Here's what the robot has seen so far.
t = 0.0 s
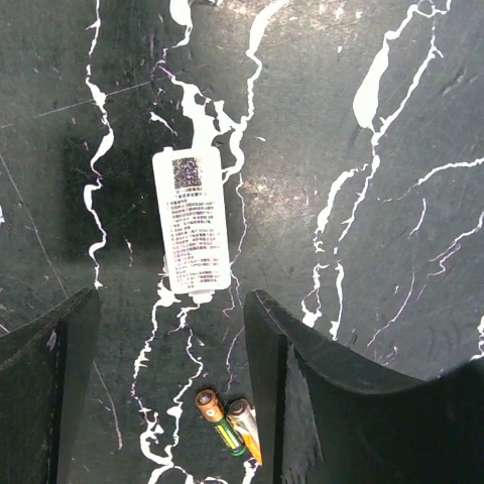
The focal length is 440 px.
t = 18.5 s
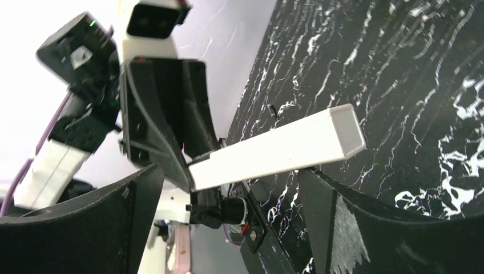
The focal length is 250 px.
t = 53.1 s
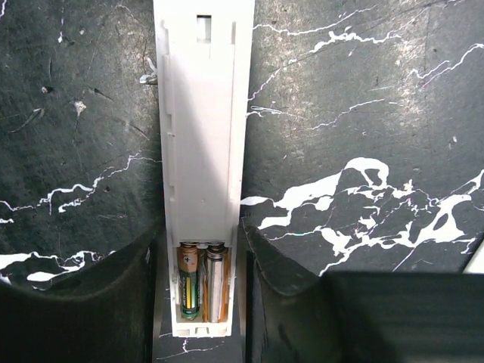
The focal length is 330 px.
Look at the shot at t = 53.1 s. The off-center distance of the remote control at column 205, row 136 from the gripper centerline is 0.3 cm to the right.
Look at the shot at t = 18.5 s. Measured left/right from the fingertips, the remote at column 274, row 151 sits 2.5 cm to the right.
